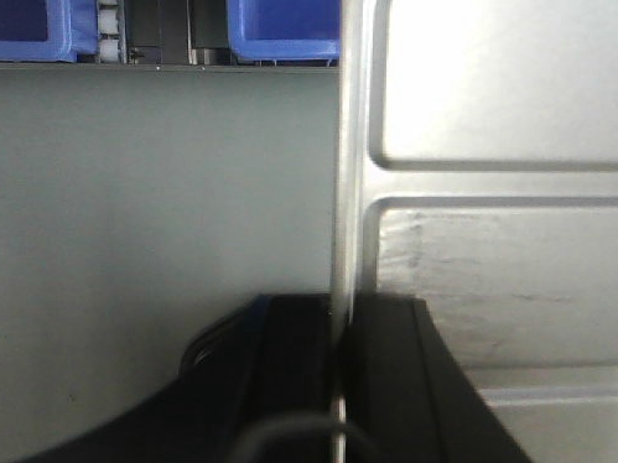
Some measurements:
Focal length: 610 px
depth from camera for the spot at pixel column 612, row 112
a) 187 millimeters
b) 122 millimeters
b
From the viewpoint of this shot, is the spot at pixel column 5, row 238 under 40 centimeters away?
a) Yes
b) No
b
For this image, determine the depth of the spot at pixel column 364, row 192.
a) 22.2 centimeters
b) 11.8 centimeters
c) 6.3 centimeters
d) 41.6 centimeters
b
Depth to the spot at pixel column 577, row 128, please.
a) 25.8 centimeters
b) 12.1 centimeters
b
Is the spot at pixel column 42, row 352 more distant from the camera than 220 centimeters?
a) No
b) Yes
a
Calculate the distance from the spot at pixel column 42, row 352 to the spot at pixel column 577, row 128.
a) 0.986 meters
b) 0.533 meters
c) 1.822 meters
a
